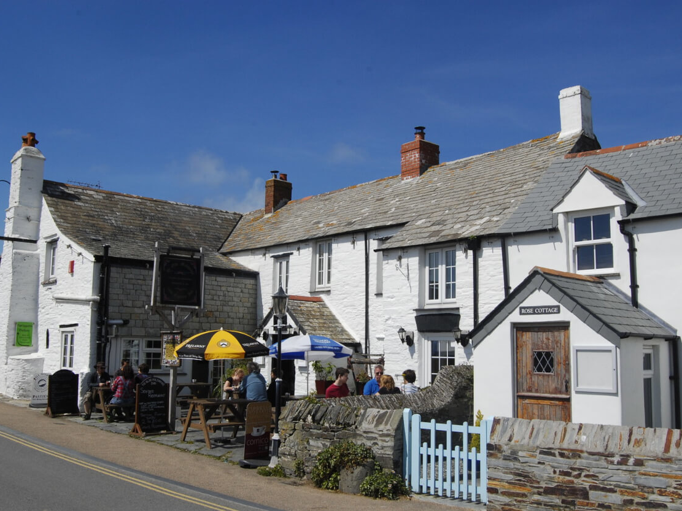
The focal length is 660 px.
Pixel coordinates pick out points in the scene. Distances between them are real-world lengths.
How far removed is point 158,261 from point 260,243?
8.94m

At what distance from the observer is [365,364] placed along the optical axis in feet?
63.3

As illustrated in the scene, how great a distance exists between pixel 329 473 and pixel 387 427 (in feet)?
4.06

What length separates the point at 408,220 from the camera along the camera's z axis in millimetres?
19818

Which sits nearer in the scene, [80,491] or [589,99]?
[80,491]

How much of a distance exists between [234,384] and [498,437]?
29.2 feet

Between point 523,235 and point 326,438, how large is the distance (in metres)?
7.63

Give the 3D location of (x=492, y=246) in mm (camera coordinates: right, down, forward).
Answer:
(3790, -215, 16538)

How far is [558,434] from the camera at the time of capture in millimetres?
8496

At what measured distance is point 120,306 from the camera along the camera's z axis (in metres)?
20.9

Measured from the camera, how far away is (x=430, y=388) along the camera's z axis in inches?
553

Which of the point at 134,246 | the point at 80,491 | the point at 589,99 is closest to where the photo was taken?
the point at 80,491

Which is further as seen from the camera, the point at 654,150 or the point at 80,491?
the point at 654,150

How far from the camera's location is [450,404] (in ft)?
44.3

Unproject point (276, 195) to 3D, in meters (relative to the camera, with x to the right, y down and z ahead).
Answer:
(-2.77, -2.56, 28.35)

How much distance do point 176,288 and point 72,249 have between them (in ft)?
23.6

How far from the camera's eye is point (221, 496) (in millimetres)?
9585

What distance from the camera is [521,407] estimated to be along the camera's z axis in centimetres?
1217

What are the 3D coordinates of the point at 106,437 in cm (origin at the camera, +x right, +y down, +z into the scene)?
(-525, 406, 1471)

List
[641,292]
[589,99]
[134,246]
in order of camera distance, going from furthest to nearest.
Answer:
[134,246]
[589,99]
[641,292]

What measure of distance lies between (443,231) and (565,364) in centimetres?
671

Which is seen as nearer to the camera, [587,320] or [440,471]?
[440,471]

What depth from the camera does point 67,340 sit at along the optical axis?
71.6 feet
